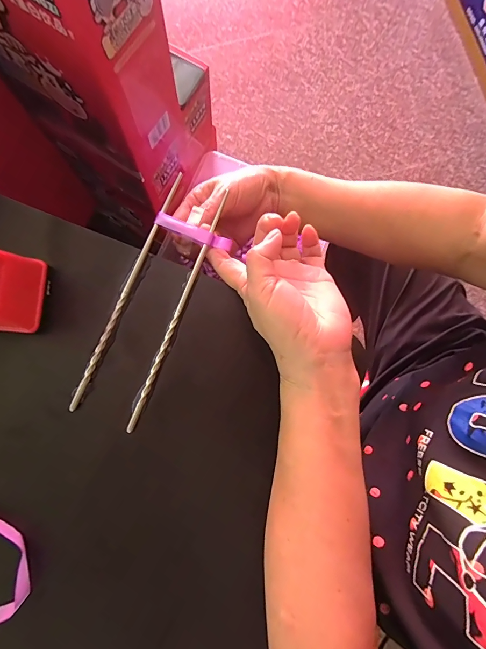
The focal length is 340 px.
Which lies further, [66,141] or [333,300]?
[66,141]

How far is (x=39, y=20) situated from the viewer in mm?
291

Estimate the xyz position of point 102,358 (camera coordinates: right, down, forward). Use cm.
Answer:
(-11.9, 2.8, 28.5)

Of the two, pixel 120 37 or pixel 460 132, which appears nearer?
pixel 120 37

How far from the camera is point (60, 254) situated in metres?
0.301

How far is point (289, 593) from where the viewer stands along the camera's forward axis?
0.221 m

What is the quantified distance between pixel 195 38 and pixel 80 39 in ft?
4.267

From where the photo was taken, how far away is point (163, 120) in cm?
45.4

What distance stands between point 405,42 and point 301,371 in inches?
63.85

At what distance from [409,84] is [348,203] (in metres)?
1.279

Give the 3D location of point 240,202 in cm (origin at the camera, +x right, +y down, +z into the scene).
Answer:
(-0.3, -11.9, 33.0)

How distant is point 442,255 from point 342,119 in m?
1.101

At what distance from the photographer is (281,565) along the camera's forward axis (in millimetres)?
230

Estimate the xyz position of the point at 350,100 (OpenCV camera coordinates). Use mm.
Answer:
(387, -805, 1217)

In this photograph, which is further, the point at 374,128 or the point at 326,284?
the point at 374,128

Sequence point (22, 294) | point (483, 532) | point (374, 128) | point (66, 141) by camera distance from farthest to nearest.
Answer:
1. point (374, 128)
2. point (66, 141)
3. point (22, 294)
4. point (483, 532)

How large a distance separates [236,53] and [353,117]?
49.2 centimetres

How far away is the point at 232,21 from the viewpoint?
4.207ft

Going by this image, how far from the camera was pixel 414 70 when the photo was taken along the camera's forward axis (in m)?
1.259

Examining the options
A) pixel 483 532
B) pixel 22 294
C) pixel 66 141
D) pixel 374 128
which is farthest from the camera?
pixel 374 128

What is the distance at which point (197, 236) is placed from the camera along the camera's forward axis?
0.963 feet

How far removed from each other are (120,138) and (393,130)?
1.145 meters

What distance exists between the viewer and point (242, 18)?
128.0cm
